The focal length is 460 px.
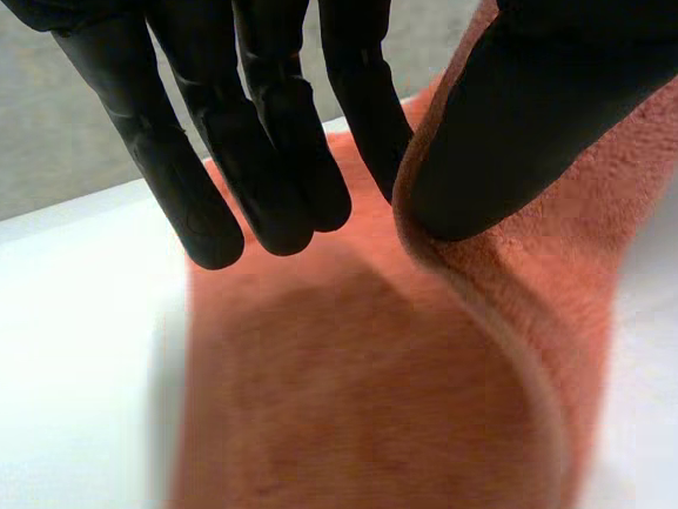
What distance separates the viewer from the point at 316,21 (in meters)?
0.59

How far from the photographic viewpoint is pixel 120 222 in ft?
1.43

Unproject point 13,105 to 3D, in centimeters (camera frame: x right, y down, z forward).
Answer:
(-37.4, -17.2, 52.5)

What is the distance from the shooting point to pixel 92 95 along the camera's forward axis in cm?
54.4

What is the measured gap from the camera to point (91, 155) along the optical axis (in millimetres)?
566

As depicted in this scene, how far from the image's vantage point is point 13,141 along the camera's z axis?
0.54 m

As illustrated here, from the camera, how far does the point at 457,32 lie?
0.65m

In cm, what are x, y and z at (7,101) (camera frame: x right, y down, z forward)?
(-37.9, -17.5, 52.1)

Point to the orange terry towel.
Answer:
(358, 419)

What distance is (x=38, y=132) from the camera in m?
0.54

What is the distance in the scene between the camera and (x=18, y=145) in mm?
539
